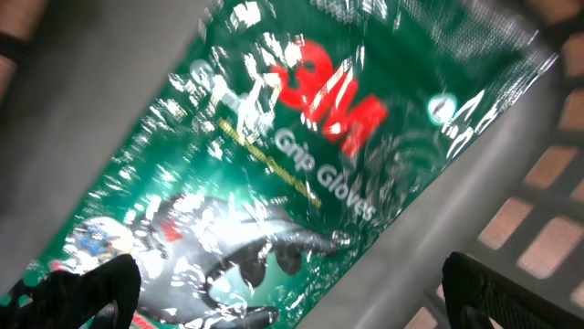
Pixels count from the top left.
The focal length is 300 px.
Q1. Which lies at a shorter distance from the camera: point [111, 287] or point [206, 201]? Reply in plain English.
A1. Looks like point [111, 287].

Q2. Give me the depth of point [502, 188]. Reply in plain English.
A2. Approximately 0.149m.

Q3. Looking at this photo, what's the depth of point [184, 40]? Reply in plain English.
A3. Close to 0.135m.

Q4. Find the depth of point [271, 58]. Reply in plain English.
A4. Estimated at 0.136m.

